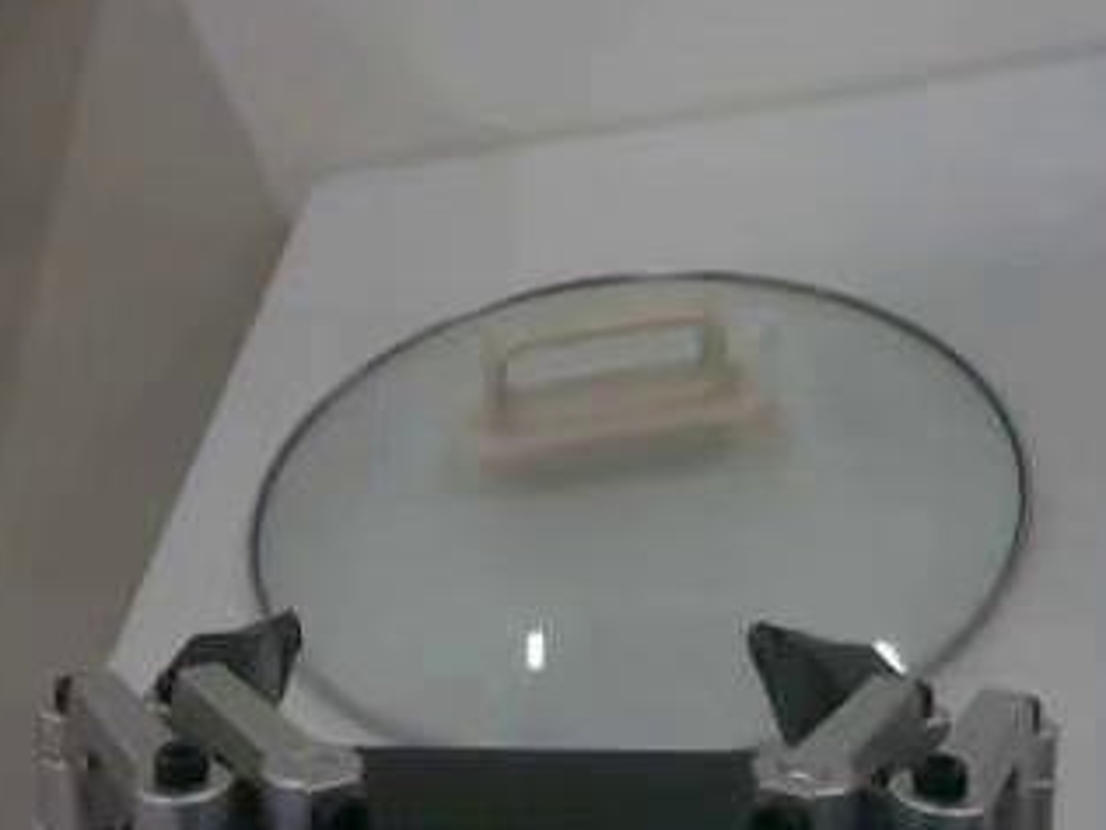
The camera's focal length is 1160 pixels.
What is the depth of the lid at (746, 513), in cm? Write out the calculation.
Real span ≈ 27.7 cm
Edge pixels: (257, 513), (1023, 513)
Span in the image = 1023 - 257 = 766 px
Distance = focal length * real span / span in the image = 1160 * 27.7 / 766 = 41.9 cm
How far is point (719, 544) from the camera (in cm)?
39.3
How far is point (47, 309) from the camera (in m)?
0.821
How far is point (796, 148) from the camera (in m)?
0.649
